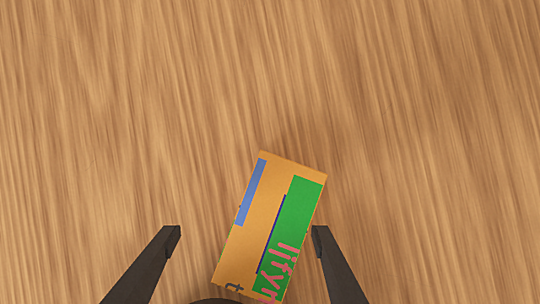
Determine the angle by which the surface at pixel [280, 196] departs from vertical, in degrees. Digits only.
90
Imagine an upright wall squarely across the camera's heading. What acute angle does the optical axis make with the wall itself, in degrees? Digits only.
3
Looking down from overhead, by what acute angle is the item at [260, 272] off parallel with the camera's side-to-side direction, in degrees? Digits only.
70
